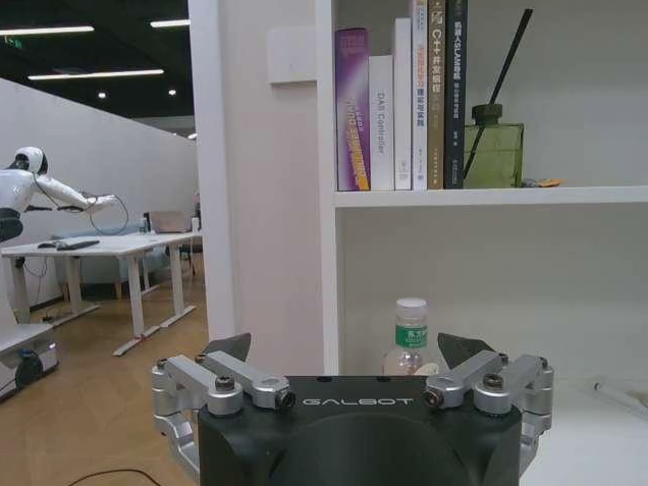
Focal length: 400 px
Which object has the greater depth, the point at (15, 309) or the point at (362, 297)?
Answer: the point at (15, 309)
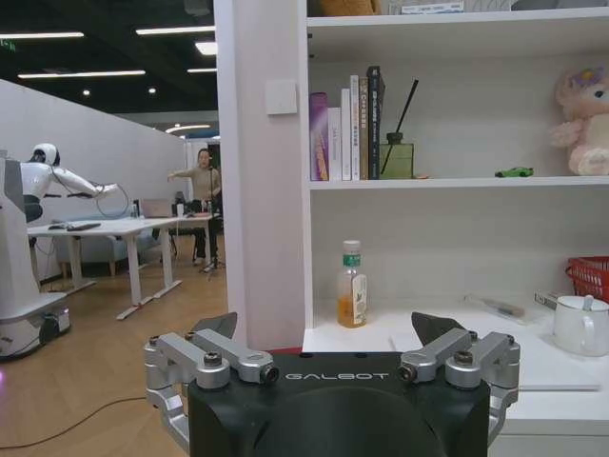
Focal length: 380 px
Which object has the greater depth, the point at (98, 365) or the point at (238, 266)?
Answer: the point at (98, 365)
